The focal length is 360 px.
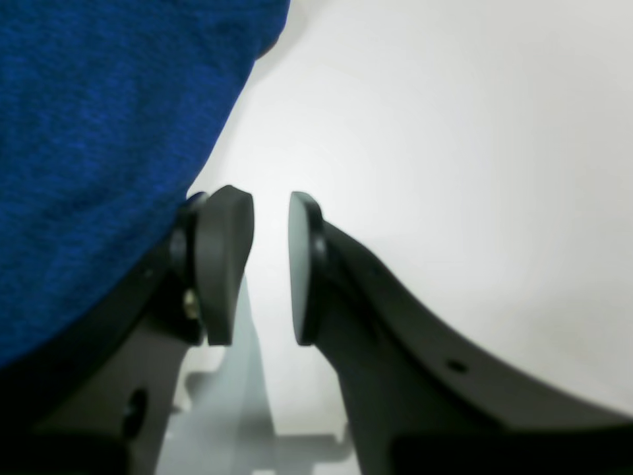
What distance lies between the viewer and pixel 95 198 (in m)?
0.14

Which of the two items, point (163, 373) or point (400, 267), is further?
point (400, 267)

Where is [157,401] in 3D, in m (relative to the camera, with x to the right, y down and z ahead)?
(-0.035, 0.035, 0.075)

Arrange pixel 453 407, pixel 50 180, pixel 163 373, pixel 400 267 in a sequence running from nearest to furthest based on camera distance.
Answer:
pixel 453 407 < pixel 163 373 < pixel 50 180 < pixel 400 267

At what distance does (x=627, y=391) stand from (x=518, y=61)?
19.7 cm

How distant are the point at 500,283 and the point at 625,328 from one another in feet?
0.29

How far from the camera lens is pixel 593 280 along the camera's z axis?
0.22m

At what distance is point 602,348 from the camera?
0.719 ft

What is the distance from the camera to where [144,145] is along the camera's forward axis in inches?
5.59

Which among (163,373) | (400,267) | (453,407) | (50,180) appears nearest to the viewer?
(453,407)

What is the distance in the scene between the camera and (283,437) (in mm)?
160

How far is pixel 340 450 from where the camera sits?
0.17m

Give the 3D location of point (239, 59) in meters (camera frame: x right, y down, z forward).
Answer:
(-0.034, -0.079, 0.157)

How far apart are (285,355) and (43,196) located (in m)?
0.12

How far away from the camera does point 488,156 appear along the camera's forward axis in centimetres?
20.4

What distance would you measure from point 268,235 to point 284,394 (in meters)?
0.07

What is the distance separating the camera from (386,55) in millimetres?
189

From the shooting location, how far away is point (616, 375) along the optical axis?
0.725ft

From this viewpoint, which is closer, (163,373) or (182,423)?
(163,373)

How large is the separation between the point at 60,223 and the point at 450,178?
18.2 centimetres

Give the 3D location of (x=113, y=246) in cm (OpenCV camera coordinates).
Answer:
(-8.2, 0.4, 13.7)

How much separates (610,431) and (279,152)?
0.487ft

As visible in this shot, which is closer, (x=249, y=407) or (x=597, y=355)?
(x=249, y=407)
